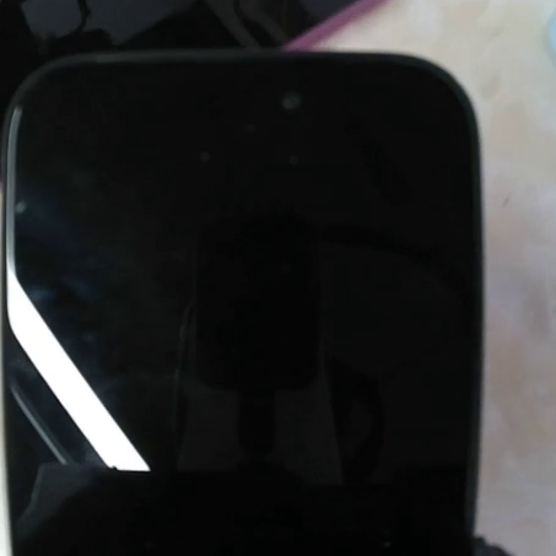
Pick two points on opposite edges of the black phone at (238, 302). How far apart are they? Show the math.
True size ≈ 7.1 cm
Edge pixels: (2, 304), (481, 301)
Apparent size = √((481 − 2)² + (304 − 301)²) = 479 px
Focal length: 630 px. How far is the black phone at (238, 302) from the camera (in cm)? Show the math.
Distance from the camera = focal length × true size / apparent size = 630 × 7.1 / 479 = 9.3 cm
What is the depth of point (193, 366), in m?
0.088
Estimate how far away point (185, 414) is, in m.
0.088
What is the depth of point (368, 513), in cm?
8.6
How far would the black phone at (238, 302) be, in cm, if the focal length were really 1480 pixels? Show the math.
Distance from the camera = focal length × true size / apparent size = 1480 × 7.1 / 479 = 21.9 cm
